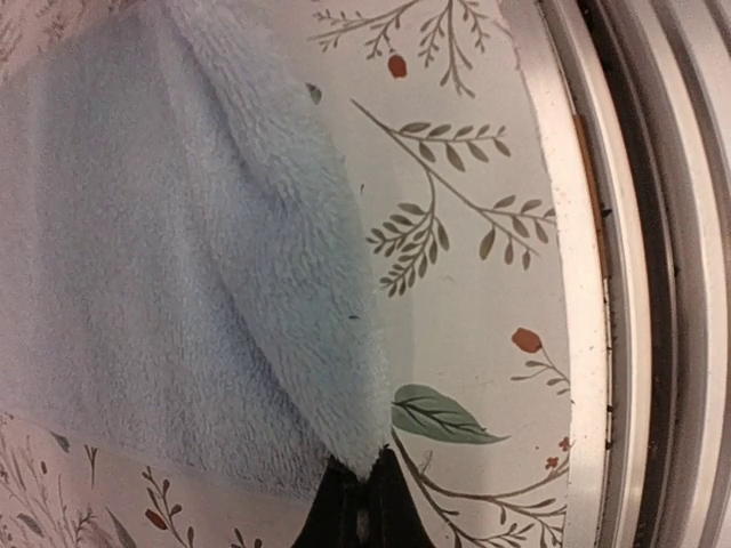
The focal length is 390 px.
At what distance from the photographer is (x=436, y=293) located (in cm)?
10.3

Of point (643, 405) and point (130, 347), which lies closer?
point (643, 405)

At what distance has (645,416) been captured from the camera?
0.097 meters

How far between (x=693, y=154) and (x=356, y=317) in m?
0.116

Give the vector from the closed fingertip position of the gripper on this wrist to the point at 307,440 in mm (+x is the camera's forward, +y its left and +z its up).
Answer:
(12, 16, 1)

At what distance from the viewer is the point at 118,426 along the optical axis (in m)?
0.121

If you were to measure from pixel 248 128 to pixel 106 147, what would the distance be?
0.066m

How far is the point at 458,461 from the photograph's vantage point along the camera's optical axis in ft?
0.329

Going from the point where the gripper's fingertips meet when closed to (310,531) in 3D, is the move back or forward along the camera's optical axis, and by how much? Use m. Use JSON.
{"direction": "back", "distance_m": 0.035}

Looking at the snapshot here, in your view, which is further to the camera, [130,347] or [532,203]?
[130,347]

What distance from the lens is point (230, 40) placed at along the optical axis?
0.111 meters

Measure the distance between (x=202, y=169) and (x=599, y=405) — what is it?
0.142 m

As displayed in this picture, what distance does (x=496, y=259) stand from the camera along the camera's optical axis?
0.100 m

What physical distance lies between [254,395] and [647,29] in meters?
0.176

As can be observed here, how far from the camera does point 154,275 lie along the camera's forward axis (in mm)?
116

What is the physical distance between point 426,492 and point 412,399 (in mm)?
31

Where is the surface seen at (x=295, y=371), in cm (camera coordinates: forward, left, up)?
(10.5, 1.9, -2.9)

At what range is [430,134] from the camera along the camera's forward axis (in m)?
0.104

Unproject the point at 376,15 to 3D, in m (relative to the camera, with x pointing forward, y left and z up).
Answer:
(0.108, -0.005, 0.082)

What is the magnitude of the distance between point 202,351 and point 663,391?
0.490ft

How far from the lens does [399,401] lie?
0.104 metres

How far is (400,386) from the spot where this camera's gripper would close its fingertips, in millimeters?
24

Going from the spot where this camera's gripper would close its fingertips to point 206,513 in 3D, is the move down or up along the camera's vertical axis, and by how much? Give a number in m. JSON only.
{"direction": "down", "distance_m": 0.039}

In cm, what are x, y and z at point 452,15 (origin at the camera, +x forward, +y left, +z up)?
(10.3, -2.9, 8.0)

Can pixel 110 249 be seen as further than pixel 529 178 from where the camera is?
Yes
